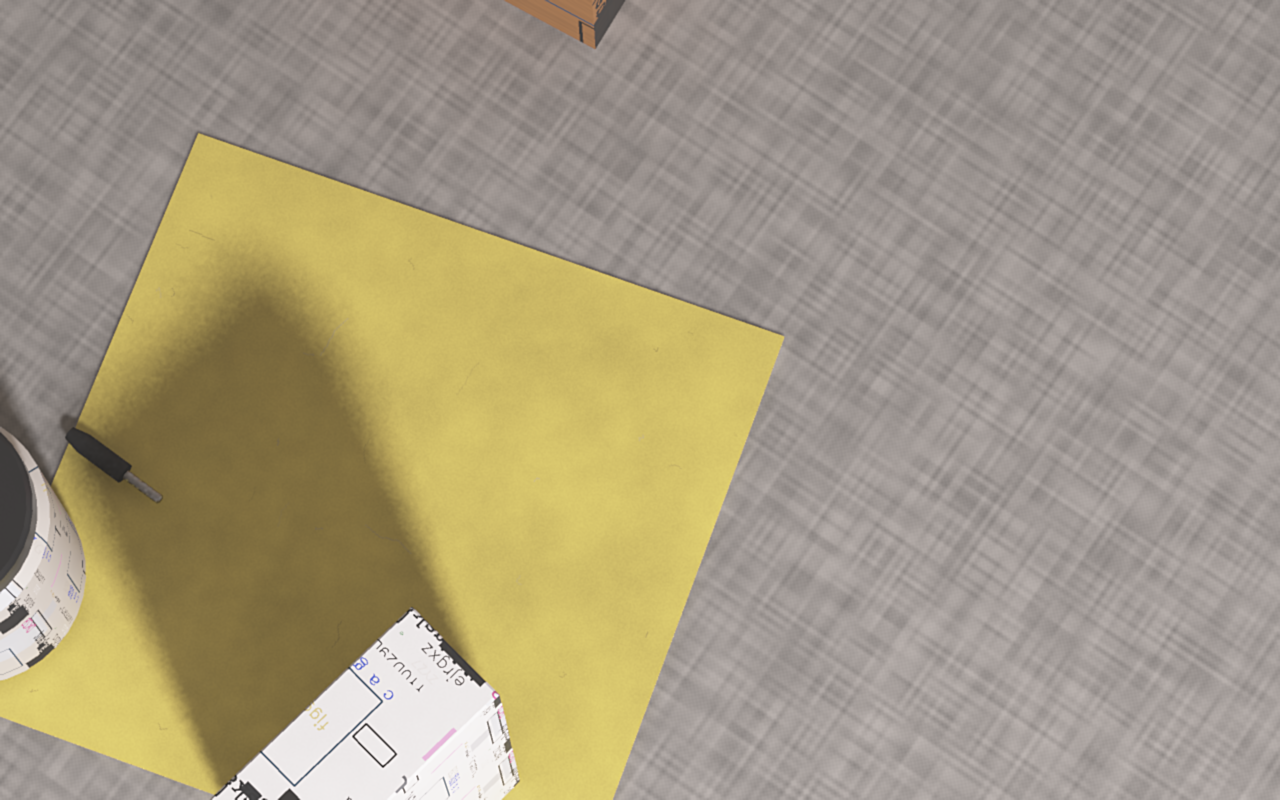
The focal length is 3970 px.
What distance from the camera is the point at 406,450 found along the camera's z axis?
5.123ft

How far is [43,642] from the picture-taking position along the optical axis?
4.981 feet

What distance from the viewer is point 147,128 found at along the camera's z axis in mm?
1600

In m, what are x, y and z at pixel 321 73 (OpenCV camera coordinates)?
(-0.129, -0.132, 1.606)

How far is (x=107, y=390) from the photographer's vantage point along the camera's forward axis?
157.0 cm

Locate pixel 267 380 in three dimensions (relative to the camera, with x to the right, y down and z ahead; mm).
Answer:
(-147, -8, 1570)

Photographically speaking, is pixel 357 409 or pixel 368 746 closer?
pixel 368 746

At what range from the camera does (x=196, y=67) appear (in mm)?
1607

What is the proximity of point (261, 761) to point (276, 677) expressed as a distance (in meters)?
0.18

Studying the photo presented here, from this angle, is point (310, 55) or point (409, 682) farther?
point (310, 55)

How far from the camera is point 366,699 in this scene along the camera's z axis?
1361mm

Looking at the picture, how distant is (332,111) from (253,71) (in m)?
0.04

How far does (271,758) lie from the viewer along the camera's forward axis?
53.39 inches

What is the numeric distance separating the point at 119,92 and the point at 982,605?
40.4cm

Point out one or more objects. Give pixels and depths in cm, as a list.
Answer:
- plug [108,461]: 155.3 cm

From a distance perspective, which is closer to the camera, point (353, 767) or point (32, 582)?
point (353, 767)

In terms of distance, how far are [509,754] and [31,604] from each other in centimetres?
18.6

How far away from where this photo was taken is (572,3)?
157.0 centimetres
